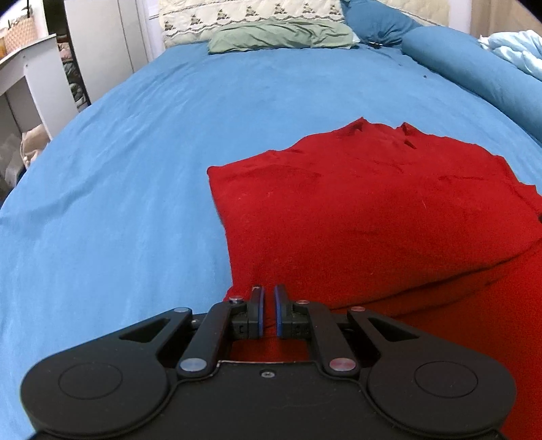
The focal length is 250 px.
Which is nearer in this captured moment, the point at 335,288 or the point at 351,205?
the point at 335,288

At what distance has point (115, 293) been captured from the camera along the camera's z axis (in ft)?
0.536

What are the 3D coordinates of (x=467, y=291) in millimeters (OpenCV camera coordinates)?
(151, 43, 143)

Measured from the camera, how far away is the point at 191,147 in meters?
0.290

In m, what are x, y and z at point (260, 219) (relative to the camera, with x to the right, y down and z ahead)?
(-0.006, -0.011, 0.181)

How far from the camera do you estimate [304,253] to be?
161 millimetres

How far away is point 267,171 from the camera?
0.232 metres

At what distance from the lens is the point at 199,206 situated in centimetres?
22.0

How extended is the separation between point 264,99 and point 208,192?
254 millimetres

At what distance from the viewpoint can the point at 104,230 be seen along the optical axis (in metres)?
0.204

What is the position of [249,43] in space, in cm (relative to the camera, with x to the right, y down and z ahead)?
(-7.5, -75.8, 78.2)

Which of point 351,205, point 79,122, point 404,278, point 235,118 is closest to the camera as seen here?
point 404,278

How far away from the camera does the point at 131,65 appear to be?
0.947m

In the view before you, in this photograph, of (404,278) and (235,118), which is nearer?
(404,278)

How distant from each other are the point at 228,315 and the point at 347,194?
143mm

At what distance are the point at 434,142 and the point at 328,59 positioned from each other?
540mm

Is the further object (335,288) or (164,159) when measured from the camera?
(164,159)

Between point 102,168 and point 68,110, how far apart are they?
1.927ft

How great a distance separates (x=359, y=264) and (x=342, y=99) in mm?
356

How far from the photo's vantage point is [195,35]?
3.217 ft

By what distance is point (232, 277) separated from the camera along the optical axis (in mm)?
159

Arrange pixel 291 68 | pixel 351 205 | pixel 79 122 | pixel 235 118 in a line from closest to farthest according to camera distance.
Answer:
pixel 351 205, pixel 235 118, pixel 79 122, pixel 291 68

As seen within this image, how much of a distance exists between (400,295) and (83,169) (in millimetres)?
398
